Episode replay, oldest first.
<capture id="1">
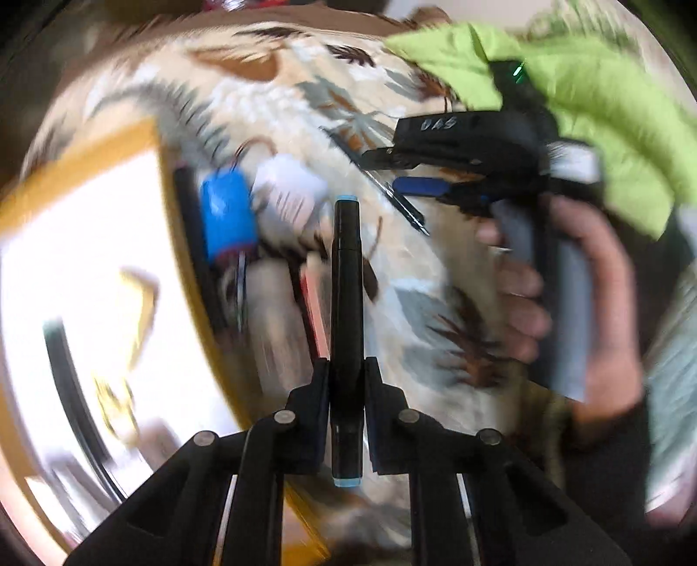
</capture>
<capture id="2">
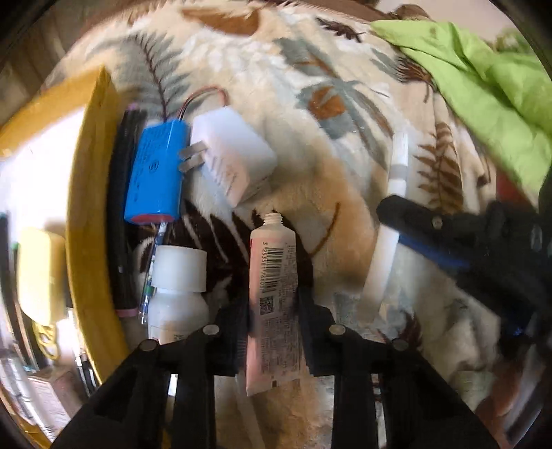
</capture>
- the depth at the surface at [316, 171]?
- Roughly 0.130 m from the viewpoint.
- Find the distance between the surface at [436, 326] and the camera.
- Roughly 0.136 m.
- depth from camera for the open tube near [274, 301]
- I'd estimate 0.105 m.
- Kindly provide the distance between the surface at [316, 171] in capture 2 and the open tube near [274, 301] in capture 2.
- Somewhere around 0.083 m.
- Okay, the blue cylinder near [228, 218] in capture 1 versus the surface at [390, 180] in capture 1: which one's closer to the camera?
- The blue cylinder near [228, 218] in capture 1 is closer.
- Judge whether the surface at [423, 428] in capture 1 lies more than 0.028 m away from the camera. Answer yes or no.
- Yes.
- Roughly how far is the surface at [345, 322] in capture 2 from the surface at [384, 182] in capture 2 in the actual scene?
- Roughly 0.111 m.
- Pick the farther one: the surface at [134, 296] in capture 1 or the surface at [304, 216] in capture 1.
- Farther: the surface at [304, 216] in capture 1
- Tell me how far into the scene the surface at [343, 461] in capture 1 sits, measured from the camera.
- The camera is 0.102 m from the surface at [343, 461] in capture 1.
